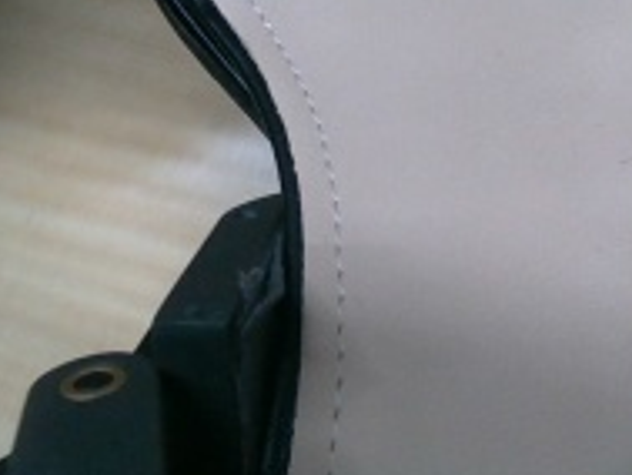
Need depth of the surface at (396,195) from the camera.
3.0 in
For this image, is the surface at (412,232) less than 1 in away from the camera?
no
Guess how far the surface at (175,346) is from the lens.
2.7 in
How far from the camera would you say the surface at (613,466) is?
2.7 in
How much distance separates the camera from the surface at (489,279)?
2.9 in
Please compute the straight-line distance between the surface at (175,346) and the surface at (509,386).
1.3 in
